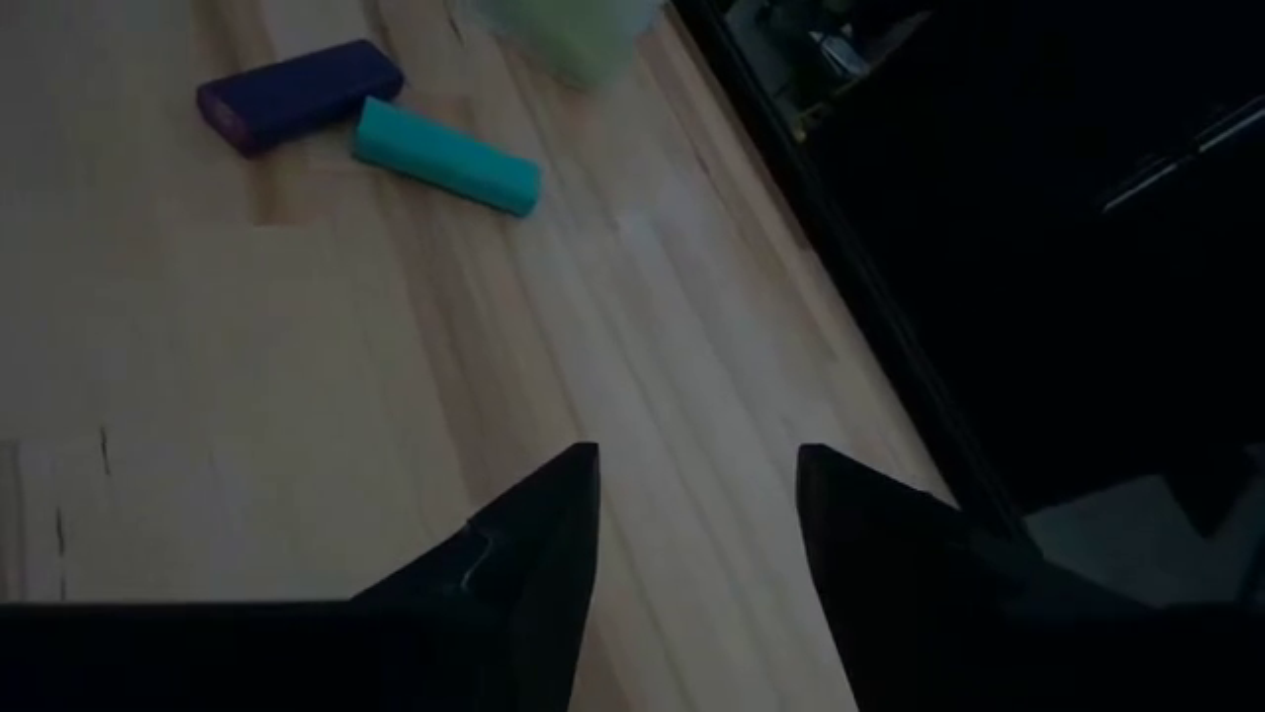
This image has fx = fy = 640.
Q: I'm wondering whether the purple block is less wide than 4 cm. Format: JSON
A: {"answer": true}
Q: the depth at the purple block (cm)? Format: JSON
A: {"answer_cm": 22.8}
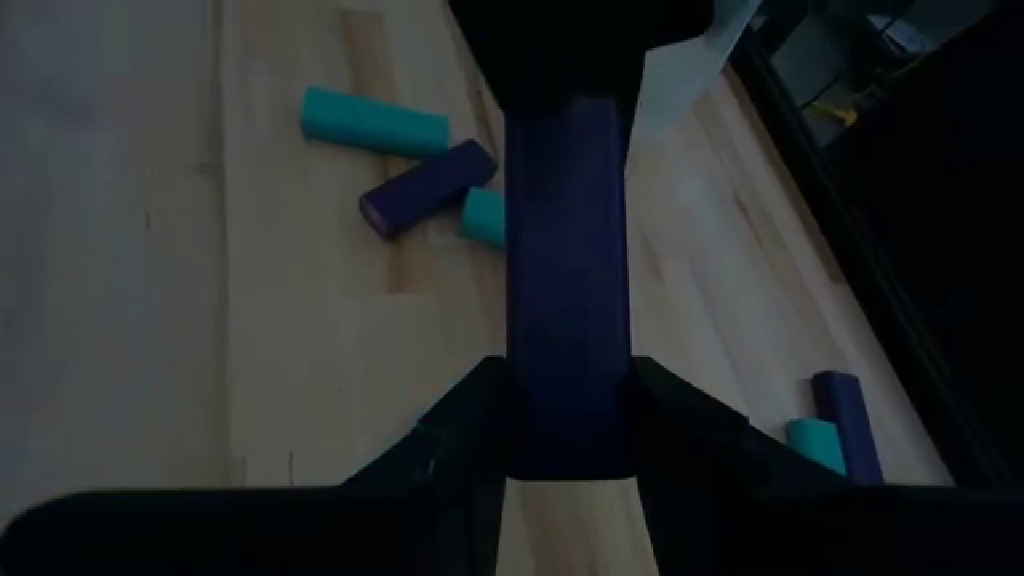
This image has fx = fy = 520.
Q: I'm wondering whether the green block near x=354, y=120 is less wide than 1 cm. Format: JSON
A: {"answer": false}
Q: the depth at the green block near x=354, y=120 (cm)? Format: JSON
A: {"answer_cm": 27.2}
